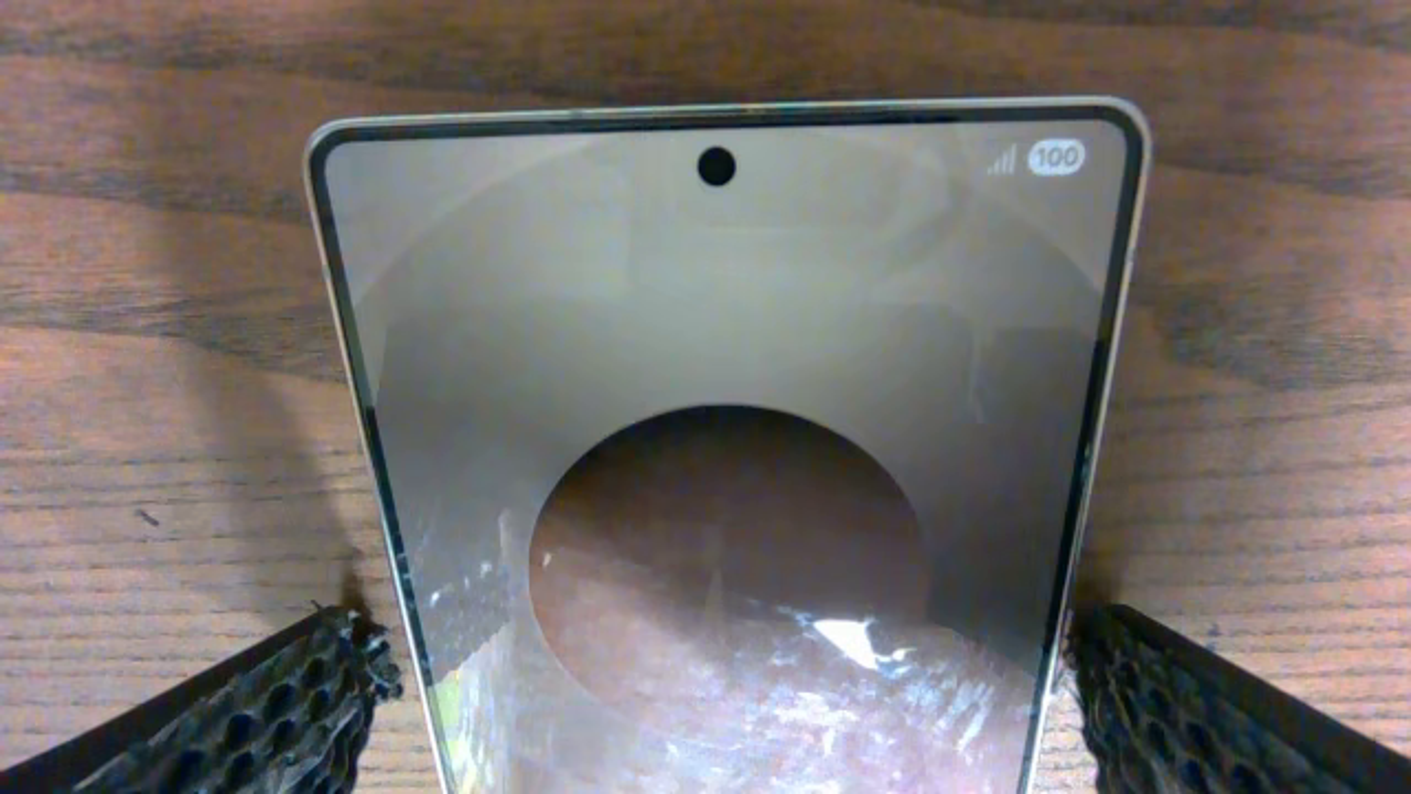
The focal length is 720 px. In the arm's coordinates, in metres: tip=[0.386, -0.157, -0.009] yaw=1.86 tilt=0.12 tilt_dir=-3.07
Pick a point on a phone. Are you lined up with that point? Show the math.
Phone: at (728, 327)
Going straight down, the gripper lands at: (704, 650)
Gap right in the image ≈ 0.003 m
Gap up in the image ≈ 0.044 m
Image right, in the arm's axes = (cos(yaw), sin(yaw)) = (cos(1.86), sin(1.86)) = (-0.285, 0.958)
Image up, in the arm's axes = (-sin(yaw), cos(yaw)) = (-0.958, -0.285)
Move = gap right × image right + gap up × image up = 0.003 × (-0.285, 0.958) + 0.044 × (-0.958, -0.285) = (-0.043, -0.010) m
Target = tip + move = (0.386, -0.157) + (-0.043, -0.010) = (0.343, -0.167) m
Length of the move = √((-0.043)² + (-0.010)²) = 0.044 m
Lined up (within 0.02 m)? 0.044 ≥ 0.02, so no
